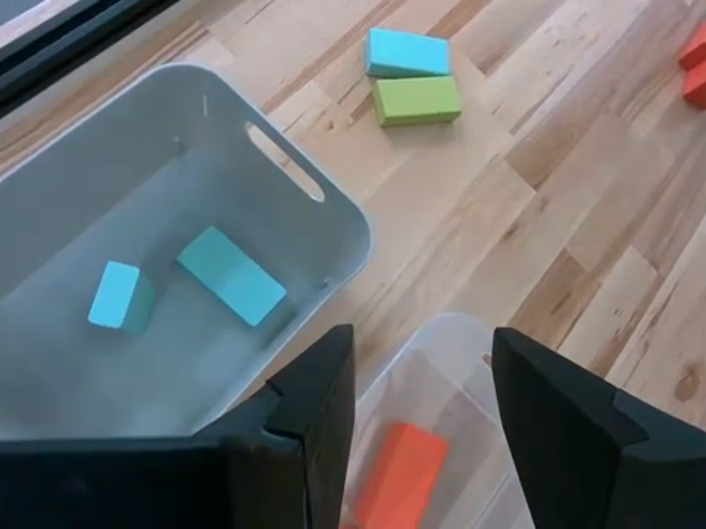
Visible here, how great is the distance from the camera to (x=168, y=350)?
0.29 metres

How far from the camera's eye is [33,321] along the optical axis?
275mm

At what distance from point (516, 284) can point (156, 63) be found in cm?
29.1

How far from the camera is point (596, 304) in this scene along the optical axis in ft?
1.18

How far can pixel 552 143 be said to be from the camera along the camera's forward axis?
1.245 feet

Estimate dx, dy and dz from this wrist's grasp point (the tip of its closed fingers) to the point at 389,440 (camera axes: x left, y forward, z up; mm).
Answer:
(-3, 182, -88)

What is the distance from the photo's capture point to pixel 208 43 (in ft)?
1.09

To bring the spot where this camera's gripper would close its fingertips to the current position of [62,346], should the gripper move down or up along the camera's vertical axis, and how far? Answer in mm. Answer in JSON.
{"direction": "down", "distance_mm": 25}

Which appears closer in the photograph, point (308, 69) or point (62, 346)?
point (62, 346)

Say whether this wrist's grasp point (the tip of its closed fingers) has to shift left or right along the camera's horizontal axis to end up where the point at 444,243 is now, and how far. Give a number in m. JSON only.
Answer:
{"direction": "right", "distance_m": 0.047}

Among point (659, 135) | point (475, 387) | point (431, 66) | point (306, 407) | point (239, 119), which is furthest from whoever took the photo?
point (659, 135)

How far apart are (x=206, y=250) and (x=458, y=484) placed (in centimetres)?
22.0

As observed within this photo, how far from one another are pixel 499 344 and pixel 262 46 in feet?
1.02

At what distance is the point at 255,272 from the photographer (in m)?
0.29

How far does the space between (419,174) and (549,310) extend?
142mm

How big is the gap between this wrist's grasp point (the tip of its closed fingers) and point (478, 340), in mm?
237

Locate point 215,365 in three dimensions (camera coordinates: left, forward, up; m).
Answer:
(0.081, 0.291, -0.060)

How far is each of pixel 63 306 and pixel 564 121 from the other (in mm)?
384

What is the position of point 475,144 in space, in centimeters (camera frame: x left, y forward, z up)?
(-9.6, 36.3, 9.3)

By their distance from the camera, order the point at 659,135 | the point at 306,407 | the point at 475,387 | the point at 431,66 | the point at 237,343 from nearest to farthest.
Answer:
the point at 306,407
the point at 237,343
the point at 475,387
the point at 431,66
the point at 659,135

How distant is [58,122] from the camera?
0.30 metres

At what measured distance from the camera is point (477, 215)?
352 millimetres

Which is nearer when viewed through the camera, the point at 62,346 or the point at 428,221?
the point at 62,346

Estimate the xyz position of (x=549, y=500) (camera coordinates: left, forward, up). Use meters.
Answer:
(-0.032, 0.074, -0.038)

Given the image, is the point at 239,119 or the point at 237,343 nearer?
the point at 239,119

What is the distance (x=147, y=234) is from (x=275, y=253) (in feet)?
0.25

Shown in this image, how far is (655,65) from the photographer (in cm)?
42.4
